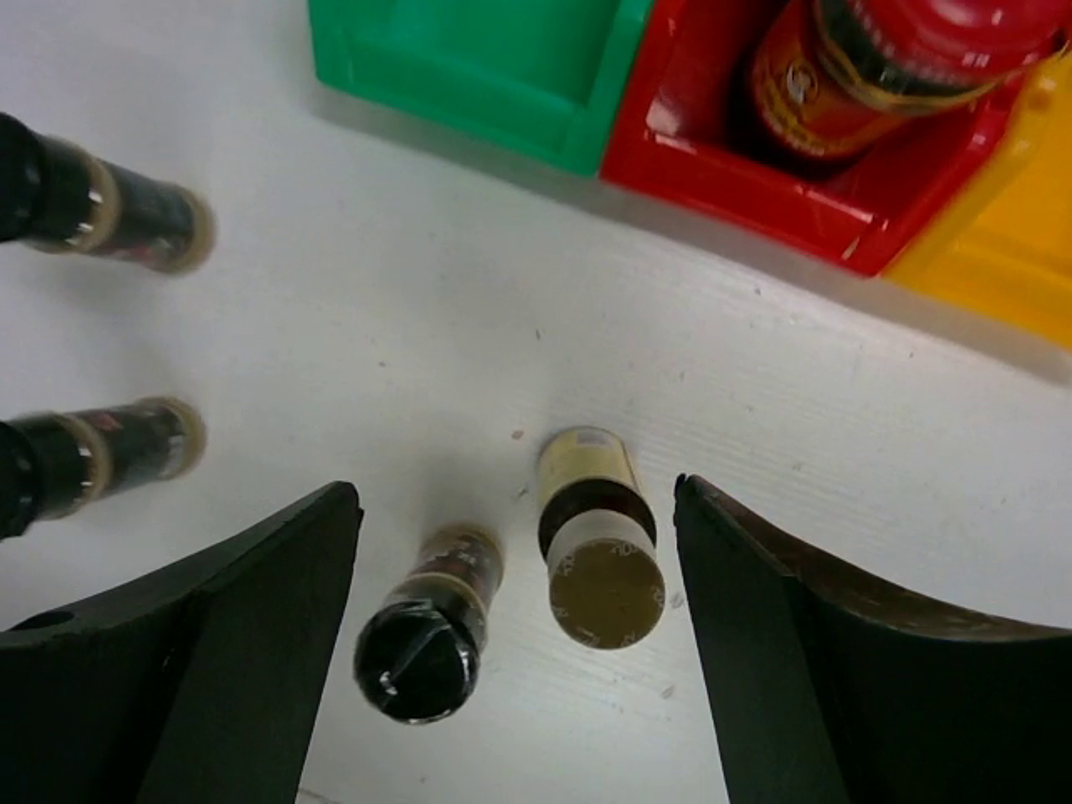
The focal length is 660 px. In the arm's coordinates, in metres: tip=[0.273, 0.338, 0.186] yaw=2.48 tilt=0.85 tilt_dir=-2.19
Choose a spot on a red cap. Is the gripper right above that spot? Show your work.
Red cap: pixel (962, 41)
Spot straight below the gripper: (544, 438)
Offset right in the picture: about 0.106 m
Offset up in the picture: about 0.104 m
Picture right, in the arm's axes = (cos(yaw), sin(yaw)) = (cos(2.48), sin(2.48)) = (-0.789, 0.614)
Picture up, in the arm's axes = (-sin(yaw), cos(yaw)) = (-0.614, -0.789)
Move = offset right * picture right + offset up * picture up = 0.106 * (-0.789, 0.614) + 0.104 * (-0.614, -0.789) = (-0.147, -0.017) m
Target = tip + move = (0.273, 0.338) + (-0.147, -0.017) = (0.126, 0.321) m
Length of the move = sqrt((-0.147)^2 + (-0.017)^2) = 0.148 m
Lined up (within 0.02 m)? 0.148 >= 0.02, so no
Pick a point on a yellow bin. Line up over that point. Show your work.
Yellow bin: pixel (992, 255)
Spot straight below the gripper: (544, 438)
Offset right in the picture: about 0.171 m
Offset up in the picture: about 0.071 m
Picture right, in the arm's axes = (cos(yaw), sin(yaw)) = (cos(2.48), sin(2.48)) = (-0.789, 0.614)
Picture up, in the arm's axes = (-sin(yaw), cos(yaw)) = (-0.614, -0.789)
Move = offset right * picture right + offset up * picture up = 0.171 * (-0.789, 0.614) + 0.071 * (-0.614, -0.789) = (-0.179, 0.049) m
Target = tip + move = (0.273, 0.338) + (-0.179, 0.049) = (0.094, 0.387) m
Length of the move = sqrt((-0.179)^2 + 0.049^2) = 0.186 m
Lined up before the move (within 0.02 m)? 0.186 >= 0.02, so no
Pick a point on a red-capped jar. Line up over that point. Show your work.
Red-capped jar: pixel (843, 71)
Spot straight below the gripper: (544, 438)
Offset right in the picture: about 0.089 m
Offset up in the picture: about 0.110 m
Picture right, in the arm's axes = (cos(yaw), sin(yaw)) = (cos(2.48), sin(2.48)) = (-0.789, 0.614)
Picture up, in the arm's axes = (-sin(yaw), cos(yaw)) = (-0.614, -0.789)
Move = offset right * picture right + offset up * picture up = 0.089 * (-0.789, 0.614) + 0.110 * (-0.614, -0.789) = (-0.138, -0.032) m
Target = tip + move = (0.273, 0.338) + (-0.138, -0.032) = (0.135, 0.306) m
Length of the move = sqrt((-0.138)^2 + (-0.032)^2) = 0.142 m
Lined up before the move (within 0.02 m)? 0.142 >= 0.02, so no
